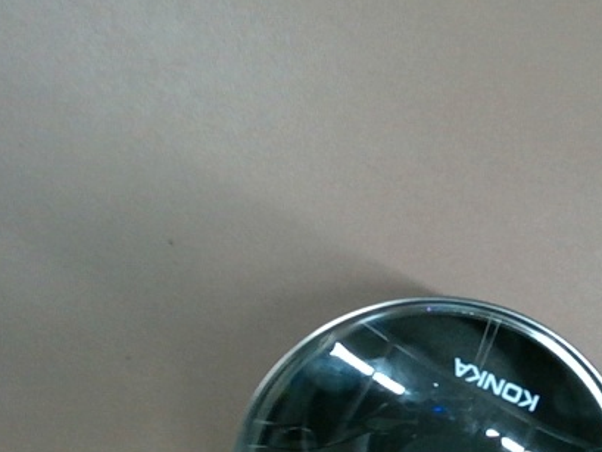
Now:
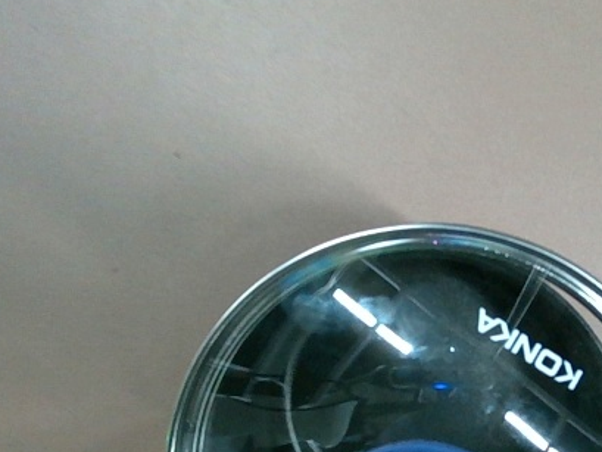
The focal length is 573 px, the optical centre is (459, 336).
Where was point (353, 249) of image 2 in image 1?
[348, 327]
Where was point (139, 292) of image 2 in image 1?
[154, 374]
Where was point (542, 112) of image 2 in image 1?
[505, 150]
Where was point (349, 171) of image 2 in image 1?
[333, 233]
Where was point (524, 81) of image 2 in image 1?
[484, 124]
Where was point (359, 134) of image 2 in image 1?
[337, 197]
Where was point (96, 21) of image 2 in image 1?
[79, 131]
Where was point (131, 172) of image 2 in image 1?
[131, 265]
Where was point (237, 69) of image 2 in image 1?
[215, 154]
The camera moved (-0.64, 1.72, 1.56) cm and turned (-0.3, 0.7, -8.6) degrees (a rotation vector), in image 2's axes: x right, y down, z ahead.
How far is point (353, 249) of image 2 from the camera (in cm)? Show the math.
Same point in image 1: (348, 327)
Lens distortion: small
Corrected for the turn = (348, 327) rotated by (0.3, -0.7, 8.6) degrees = (344, 307)
Shift in y = 307 - 249 = 58 px
Pixels from centre = 307 - 336 = -29 px
Depth = (focal length * move down - pixels from centre * move ahead) / shift = (573 * 1.72 - (-29) * 1.56) / 58 = (985.56 - (-45.24)) / 58 = 1030.8 / 58 = 17.8 cm
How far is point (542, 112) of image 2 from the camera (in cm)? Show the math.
Same point in image 1: (505, 150)
Lens distortion: small
Corrected for the turn = (505, 150) rotated by (0.3, -0.7, 8.6) degrees = (526, 155)
Shift in y = 155 - 112 = 43 px
Pixels from centre = 155 - 336 = -181 px
Depth = (focal length * move down - pixels from centre * move ahead) / shift = (573 * 1.72 - (-181) * 1.56) / 43 = (985.56 - (-282.36)) / 43 = 1267.92 / 43 = 29.5 cm
